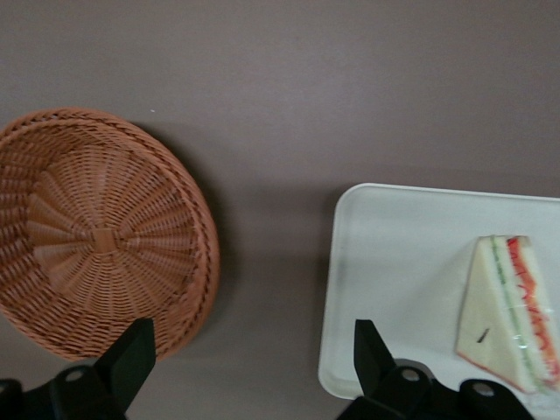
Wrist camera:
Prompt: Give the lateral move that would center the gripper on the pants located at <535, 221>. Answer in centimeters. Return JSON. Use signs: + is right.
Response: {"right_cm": null}

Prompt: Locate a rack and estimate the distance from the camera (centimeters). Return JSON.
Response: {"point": null, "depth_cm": null}

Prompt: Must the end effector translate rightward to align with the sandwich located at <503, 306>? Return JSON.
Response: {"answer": true}

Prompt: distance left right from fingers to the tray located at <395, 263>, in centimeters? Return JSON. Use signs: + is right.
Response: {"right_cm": 14.0}

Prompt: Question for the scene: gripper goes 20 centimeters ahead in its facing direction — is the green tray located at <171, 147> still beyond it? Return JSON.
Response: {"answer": null}

